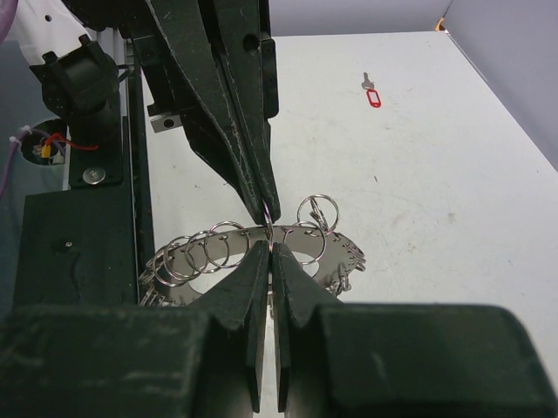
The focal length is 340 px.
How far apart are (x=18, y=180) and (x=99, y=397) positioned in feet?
1.84

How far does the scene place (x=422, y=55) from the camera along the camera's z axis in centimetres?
75.4

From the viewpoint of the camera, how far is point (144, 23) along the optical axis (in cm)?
15.7

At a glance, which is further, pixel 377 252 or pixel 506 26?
pixel 506 26

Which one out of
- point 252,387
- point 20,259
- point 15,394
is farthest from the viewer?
point 20,259

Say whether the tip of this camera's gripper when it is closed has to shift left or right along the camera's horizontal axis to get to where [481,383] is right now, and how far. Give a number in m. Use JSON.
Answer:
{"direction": "right", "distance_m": 0.021}

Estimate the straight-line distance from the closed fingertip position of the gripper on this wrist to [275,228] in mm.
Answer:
22

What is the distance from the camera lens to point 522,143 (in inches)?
25.32

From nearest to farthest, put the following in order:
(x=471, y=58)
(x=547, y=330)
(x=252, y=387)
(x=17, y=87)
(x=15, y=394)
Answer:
1. (x=15, y=394)
2. (x=252, y=387)
3. (x=547, y=330)
4. (x=17, y=87)
5. (x=471, y=58)

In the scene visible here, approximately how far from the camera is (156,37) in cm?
16.1

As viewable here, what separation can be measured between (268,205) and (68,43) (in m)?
0.38

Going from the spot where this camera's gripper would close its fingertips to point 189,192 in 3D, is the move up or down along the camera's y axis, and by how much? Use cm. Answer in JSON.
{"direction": "up", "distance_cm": 4.2}

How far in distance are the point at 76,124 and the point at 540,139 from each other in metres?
0.80

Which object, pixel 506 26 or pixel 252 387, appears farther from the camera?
pixel 506 26

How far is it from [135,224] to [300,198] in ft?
0.77

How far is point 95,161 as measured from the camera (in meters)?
0.49

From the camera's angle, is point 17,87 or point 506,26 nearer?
point 17,87

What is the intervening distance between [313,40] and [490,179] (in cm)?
44.9

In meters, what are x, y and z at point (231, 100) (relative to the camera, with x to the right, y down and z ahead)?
(-0.021, -0.049, 0.157)

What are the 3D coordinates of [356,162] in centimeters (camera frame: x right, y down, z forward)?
(13.0, -7.5, 56.4)

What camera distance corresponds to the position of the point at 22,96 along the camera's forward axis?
1.786 ft

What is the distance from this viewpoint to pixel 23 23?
362mm

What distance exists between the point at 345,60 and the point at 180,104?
611 millimetres

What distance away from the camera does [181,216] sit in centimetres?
47.3

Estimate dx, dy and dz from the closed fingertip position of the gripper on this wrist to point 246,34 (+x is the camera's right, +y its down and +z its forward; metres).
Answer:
(-0.011, -0.096, 0.003)

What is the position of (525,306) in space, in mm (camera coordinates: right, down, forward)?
(341, 135, 466)

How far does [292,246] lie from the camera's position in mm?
179
